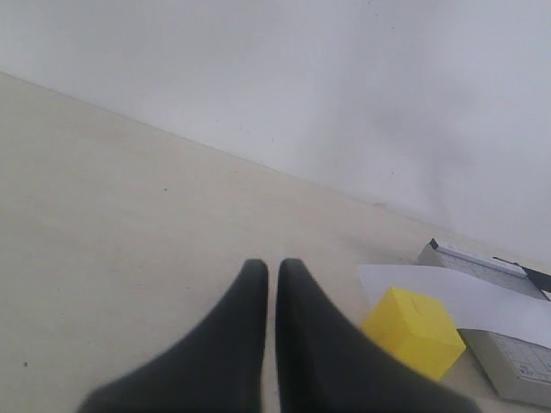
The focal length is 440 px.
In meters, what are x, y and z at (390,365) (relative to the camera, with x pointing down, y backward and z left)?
(0.024, -0.068, -0.017)

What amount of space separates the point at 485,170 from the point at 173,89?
1.724ft

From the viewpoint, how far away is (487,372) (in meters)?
0.480

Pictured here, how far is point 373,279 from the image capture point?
1.840ft

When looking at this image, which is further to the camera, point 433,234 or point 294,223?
point 433,234

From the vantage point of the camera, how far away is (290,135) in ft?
2.273

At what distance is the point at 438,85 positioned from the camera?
66.3 centimetres

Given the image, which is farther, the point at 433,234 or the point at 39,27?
the point at 433,234

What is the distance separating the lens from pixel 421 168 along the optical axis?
0.740 m

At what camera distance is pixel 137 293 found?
0.381 metres

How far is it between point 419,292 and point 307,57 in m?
0.353

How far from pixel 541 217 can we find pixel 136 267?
72.9 centimetres

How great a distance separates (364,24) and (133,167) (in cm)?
36.7

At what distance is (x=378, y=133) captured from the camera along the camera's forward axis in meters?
0.701

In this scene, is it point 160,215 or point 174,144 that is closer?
point 160,215

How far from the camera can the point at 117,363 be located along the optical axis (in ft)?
1.049

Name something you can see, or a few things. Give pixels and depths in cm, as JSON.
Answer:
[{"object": "yellow cube", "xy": [413, 330], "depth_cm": 39.6}]

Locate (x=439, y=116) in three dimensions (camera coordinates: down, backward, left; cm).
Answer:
(-14.1, -69.1, -25.7)
